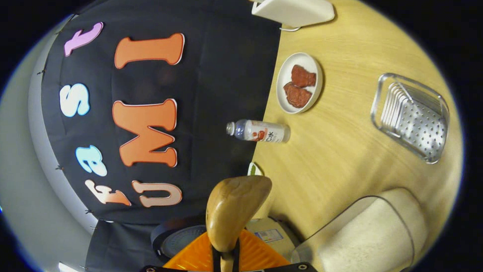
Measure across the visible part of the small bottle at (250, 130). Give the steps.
Physical size ≈ 18.7 cm
Endpoints: (226, 127), (290, 135)
Apparent size = √((290 − 226)² + (135 − 127)²) = 64 px
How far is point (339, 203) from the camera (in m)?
0.25
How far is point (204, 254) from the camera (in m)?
0.09
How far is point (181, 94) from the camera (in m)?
0.57
